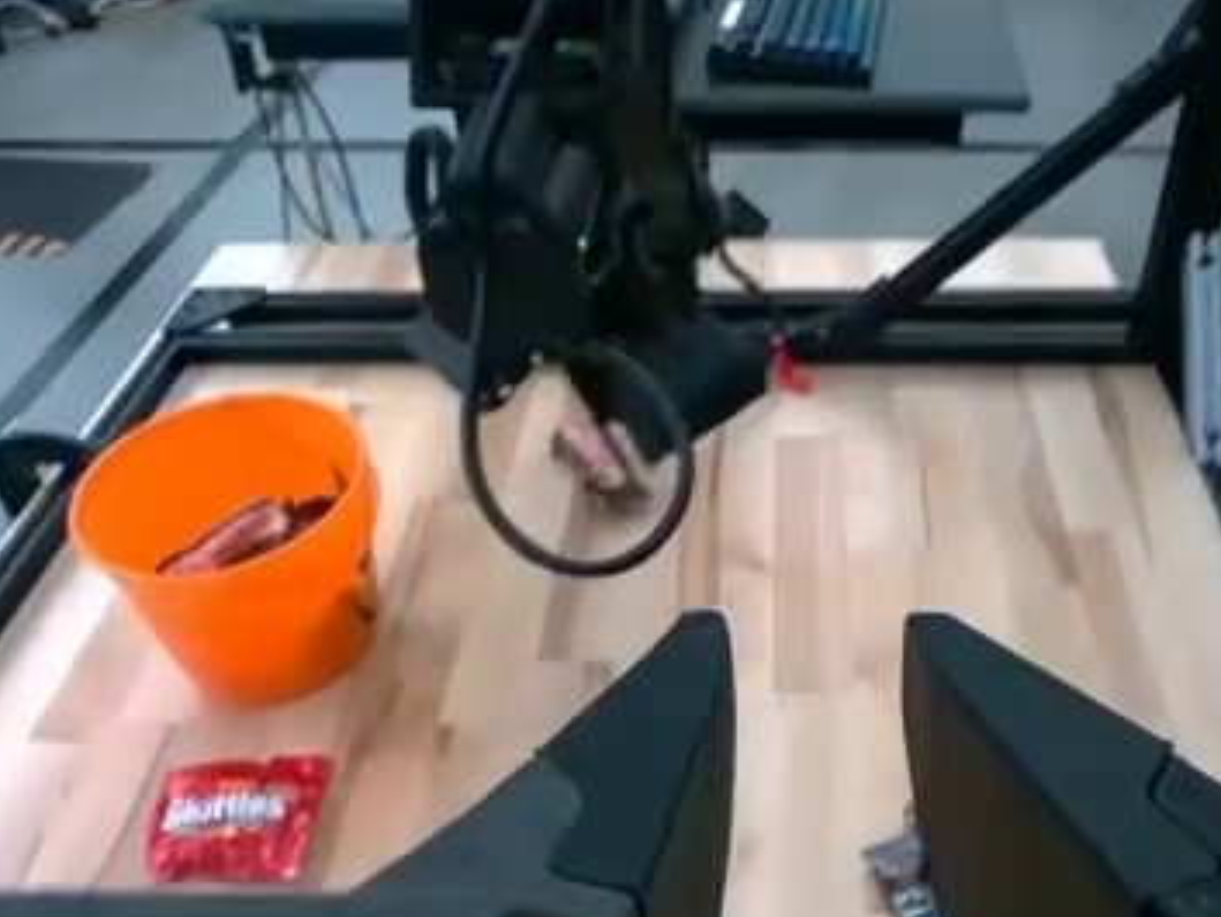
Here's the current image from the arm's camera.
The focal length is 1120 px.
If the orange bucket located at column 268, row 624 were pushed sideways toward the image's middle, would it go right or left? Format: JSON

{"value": "right"}

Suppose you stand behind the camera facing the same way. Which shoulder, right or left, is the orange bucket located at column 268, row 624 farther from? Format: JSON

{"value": "right"}

